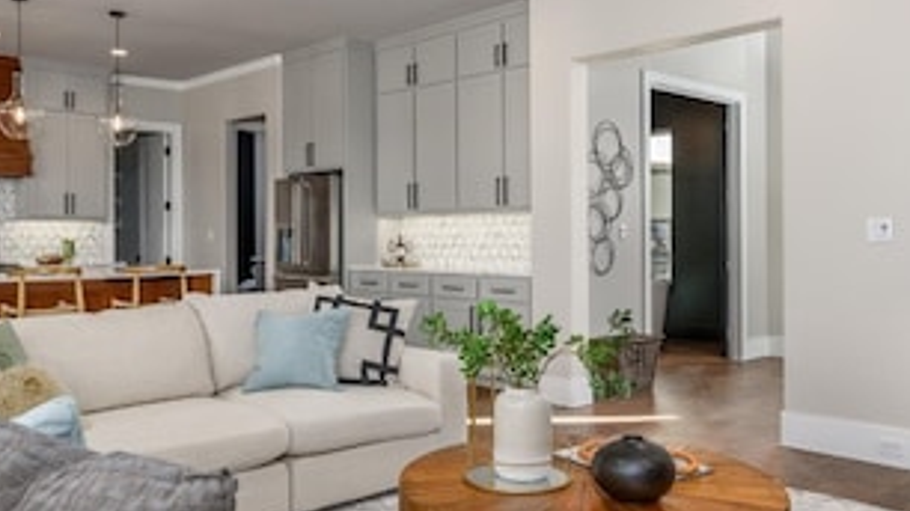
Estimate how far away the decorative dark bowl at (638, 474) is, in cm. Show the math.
Opposite edges: (588, 470), (676, 470)
Physical span ≈ 24.0 cm
Span in pixels = 676 - 588 = 88 px
Focal length ≈ 900 px
Depth = focal length · physical span / span in pixels = 900 · 24.0 / 88 = 245.5 cm
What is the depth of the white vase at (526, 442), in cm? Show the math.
Opposite edges: (523, 389), (521, 483)
Physical span ≈ 27.5 cm
Span in pixels = √((523 - 521)² + (483 - 389)²) = 94 px
Depth = focal length · physical span / span in pixels = 900 · 27.5 / 94 = 263.3 cm
